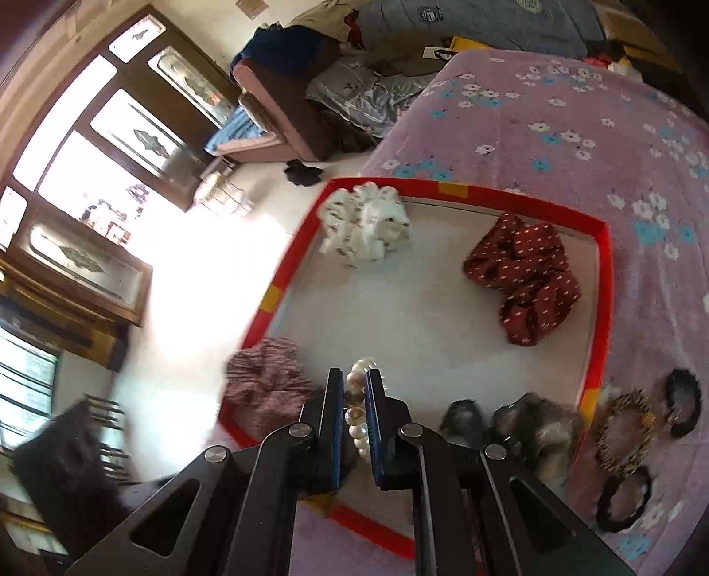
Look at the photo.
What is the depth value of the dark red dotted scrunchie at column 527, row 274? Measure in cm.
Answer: 14.0 centimeters.
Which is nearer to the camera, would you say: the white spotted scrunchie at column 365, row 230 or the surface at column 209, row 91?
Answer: The white spotted scrunchie at column 365, row 230.
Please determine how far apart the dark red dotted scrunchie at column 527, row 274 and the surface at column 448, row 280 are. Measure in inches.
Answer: 2.5 inches.
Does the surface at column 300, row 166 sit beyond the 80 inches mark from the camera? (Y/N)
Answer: N.
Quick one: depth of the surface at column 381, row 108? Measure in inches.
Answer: 40.7 inches.
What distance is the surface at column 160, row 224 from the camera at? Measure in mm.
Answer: 2788 millimeters.
